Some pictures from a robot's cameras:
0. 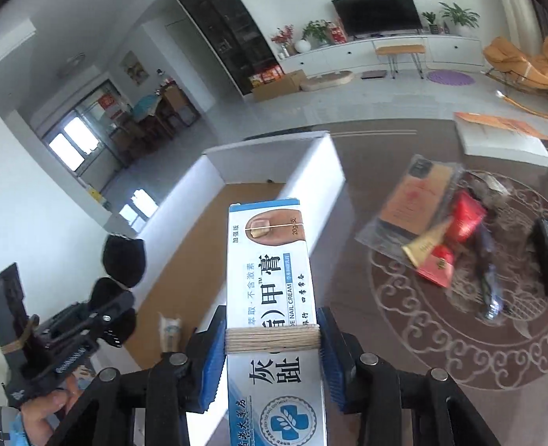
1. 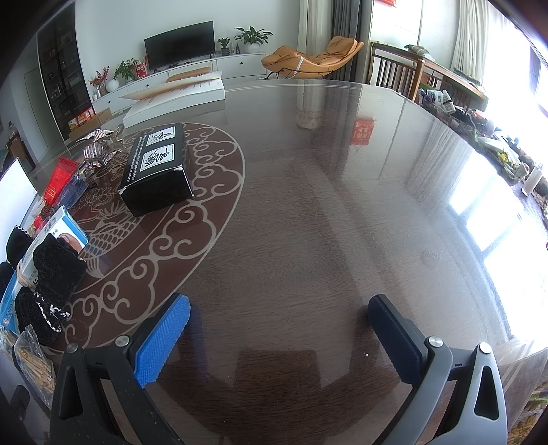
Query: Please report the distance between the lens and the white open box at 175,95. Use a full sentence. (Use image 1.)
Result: Looking through the camera, the white open box at 175,95 is about 0.3 m away.
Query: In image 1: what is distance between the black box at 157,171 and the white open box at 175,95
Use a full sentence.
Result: Going straight from the black box at 157,171 to the white open box at 175,95 covers 0.3 m.
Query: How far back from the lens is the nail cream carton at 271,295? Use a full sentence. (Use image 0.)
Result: The z-distance from the camera to the nail cream carton at 271,295 is 0.1 m.
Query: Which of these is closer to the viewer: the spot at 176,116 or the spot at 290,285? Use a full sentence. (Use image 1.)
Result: Weighing the spot at 176,116 against the spot at 290,285 for camera distance, the nearer is the spot at 290,285.
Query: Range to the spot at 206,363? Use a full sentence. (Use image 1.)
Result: The spot at 206,363 lies at roughly 0.1 m from the camera.
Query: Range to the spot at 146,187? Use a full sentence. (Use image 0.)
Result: Along the camera's viewing axis, the spot at 146,187 is 2.9 m out.
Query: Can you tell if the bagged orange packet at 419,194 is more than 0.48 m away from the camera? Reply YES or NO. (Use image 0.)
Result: NO
